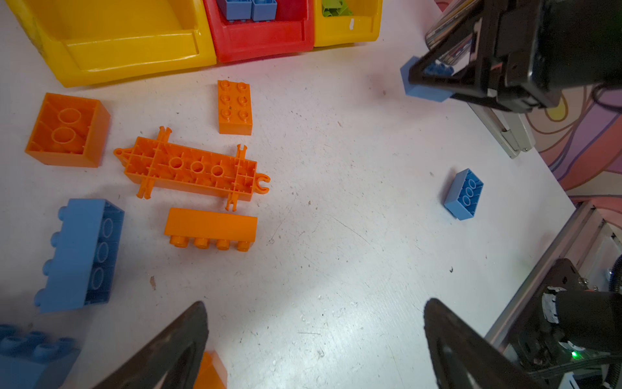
Is the point at column 479, row 251 farther from the camera than the point at column 115, row 22? True or false? True
depth of the point at column 157, row 118
Measure in inches. Answer in a sentence. I'd estimate 8.2 in.
What's the z-distance of the point at column 513, row 310 from the camera in inches? Answer in a sentence. It's about 11.2 in away.
From the viewpoint of this shot, is the point at column 358, row 319 under 18 in away? True or false? True
Which is farther away in this picture, the point at column 440, row 86 or the point at column 516, row 314? Answer in a sentence. The point at column 516, row 314 is the farther one.
Measure how far the point at column 157, row 118 and the point at column 115, row 22 are from each other. Measure in inches. Answer in a sentence. I'd say 4.3 in.
